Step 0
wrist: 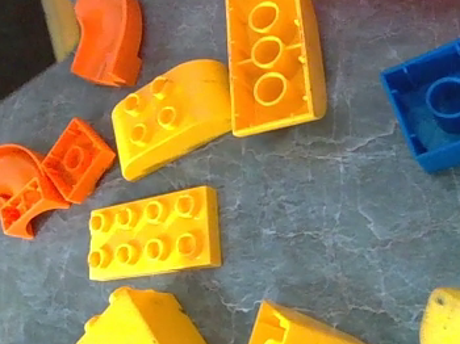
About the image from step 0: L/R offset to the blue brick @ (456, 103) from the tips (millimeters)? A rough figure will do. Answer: 92 to the right
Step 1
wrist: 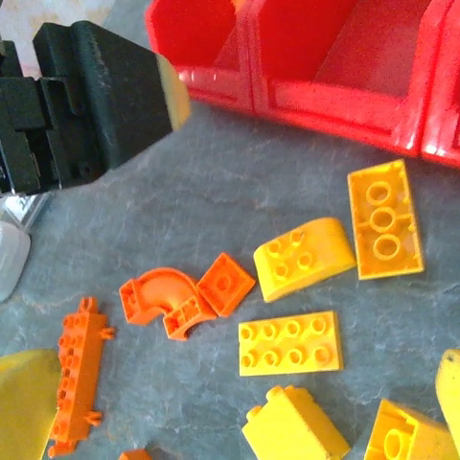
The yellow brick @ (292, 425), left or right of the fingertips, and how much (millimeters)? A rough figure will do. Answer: 21 to the right
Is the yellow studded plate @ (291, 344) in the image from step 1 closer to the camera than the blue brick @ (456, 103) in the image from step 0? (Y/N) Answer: N
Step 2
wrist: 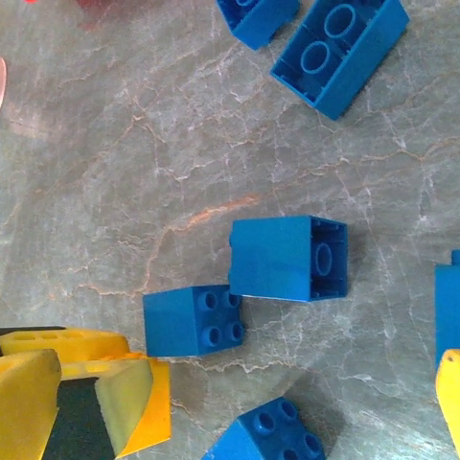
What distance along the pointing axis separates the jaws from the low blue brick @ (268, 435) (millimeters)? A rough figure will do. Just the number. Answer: 29
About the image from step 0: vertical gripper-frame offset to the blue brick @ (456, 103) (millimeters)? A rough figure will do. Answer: 7 up
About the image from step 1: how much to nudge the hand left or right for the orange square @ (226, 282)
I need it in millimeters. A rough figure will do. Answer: 15 to the left
